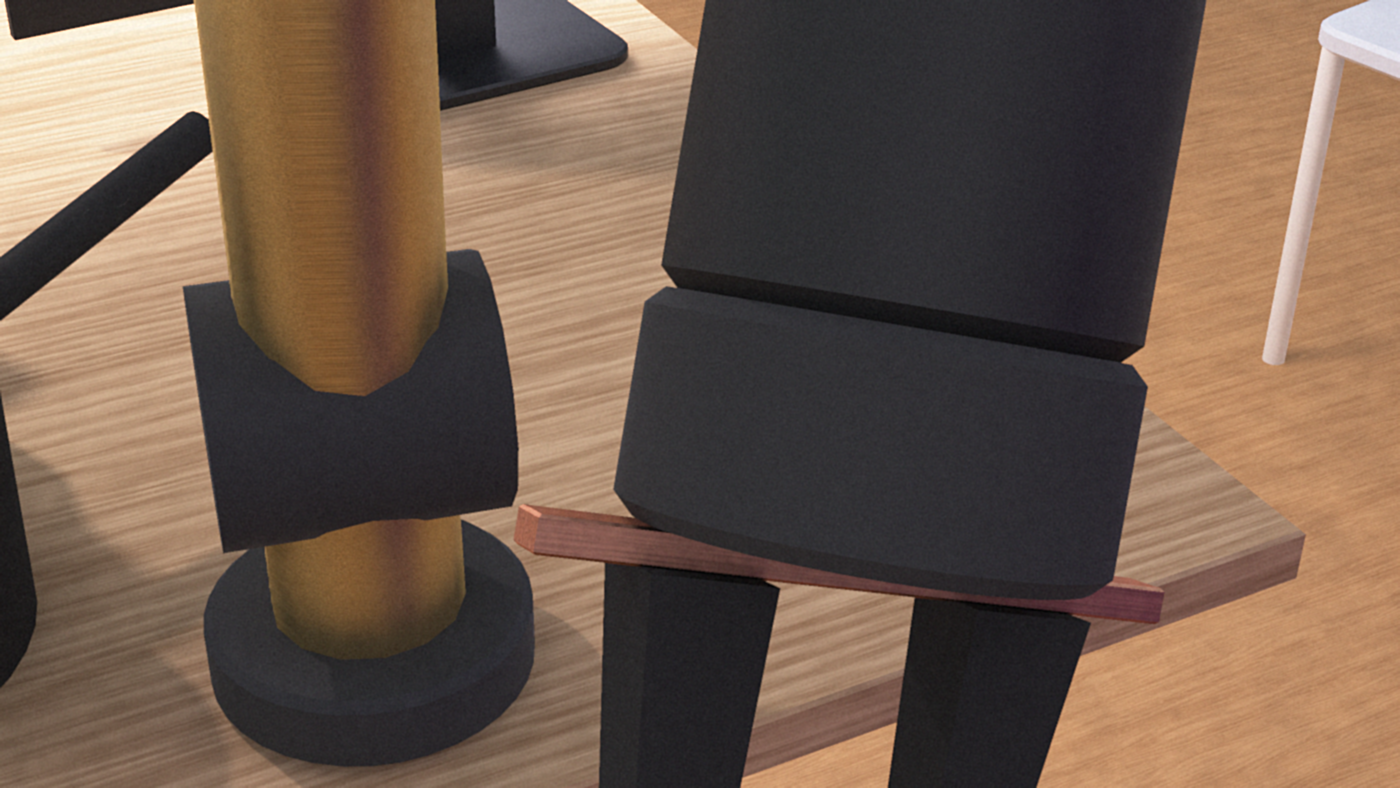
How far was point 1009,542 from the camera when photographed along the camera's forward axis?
0.282m

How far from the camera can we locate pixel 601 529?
29.6 centimetres

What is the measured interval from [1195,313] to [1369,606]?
0.618 m

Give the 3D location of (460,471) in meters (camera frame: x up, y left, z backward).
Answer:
(-0.029, 0.090, -0.766)

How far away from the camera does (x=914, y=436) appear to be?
0.909ft

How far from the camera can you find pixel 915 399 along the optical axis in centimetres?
27.7

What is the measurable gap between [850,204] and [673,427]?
0.042 metres

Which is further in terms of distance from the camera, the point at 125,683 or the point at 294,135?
the point at 125,683

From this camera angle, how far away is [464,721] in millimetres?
817

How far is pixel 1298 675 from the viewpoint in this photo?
2.114 metres

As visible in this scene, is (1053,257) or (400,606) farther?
(400,606)

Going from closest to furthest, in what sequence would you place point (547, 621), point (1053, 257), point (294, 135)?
1. point (1053, 257)
2. point (294, 135)
3. point (547, 621)

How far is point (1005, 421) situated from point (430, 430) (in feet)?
1.625

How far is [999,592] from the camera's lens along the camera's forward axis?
28.5 centimetres

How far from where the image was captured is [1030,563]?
28.4 centimetres

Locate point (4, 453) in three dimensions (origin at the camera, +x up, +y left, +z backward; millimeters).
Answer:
(-24, 284, -835)

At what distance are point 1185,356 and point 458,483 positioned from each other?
1997mm

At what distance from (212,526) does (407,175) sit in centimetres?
30.6

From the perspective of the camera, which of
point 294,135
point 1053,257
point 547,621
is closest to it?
point 1053,257

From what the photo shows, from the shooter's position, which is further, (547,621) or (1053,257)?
(547,621)

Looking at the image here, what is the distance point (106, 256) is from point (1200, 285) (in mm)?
1924

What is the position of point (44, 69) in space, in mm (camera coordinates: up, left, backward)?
(217, 439, -1367)

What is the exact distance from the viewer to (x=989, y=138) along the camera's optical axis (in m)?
0.277
